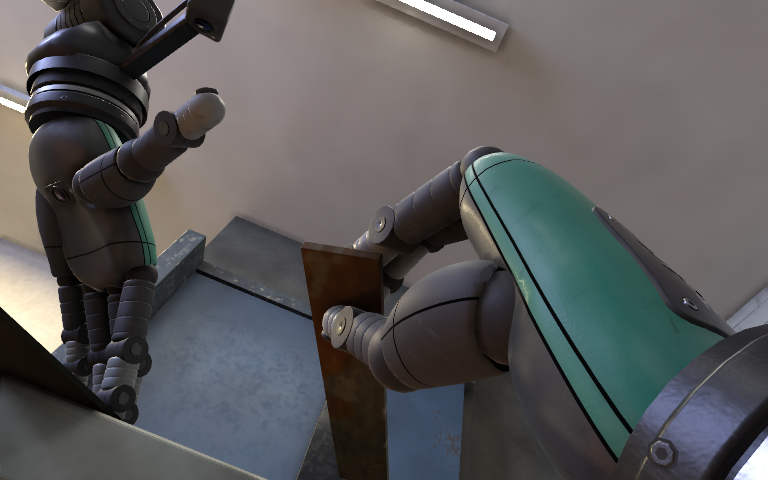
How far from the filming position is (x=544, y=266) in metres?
0.090

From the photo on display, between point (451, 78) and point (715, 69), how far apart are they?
33.90 inches

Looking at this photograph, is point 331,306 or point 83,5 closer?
point 331,306

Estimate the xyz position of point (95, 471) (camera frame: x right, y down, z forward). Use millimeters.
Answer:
(-119, 95, 179)

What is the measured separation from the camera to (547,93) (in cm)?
157.6

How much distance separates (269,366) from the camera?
4.956 feet

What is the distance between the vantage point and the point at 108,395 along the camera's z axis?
226 mm

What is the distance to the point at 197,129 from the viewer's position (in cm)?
20.4

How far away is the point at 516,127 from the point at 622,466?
68.04 inches

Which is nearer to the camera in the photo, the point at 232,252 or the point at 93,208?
the point at 93,208

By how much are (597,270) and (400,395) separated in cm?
162.0

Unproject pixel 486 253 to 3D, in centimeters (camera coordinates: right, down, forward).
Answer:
(2.6, 0.3, 10.9)

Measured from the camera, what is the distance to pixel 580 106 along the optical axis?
1.577 m

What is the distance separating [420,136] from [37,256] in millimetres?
2429

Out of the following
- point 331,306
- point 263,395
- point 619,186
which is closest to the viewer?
point 331,306

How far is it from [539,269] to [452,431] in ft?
5.358

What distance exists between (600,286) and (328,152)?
1857 mm

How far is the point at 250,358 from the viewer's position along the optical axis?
150.9 centimetres

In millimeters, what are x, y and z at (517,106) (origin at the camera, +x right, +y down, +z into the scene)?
(497, -497, 1621)

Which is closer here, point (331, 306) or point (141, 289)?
point (331, 306)

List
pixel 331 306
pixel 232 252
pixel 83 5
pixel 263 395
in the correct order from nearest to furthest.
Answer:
pixel 331 306 → pixel 83 5 → pixel 263 395 → pixel 232 252

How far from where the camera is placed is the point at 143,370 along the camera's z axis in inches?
10.45

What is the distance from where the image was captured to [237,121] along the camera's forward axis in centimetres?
188.4
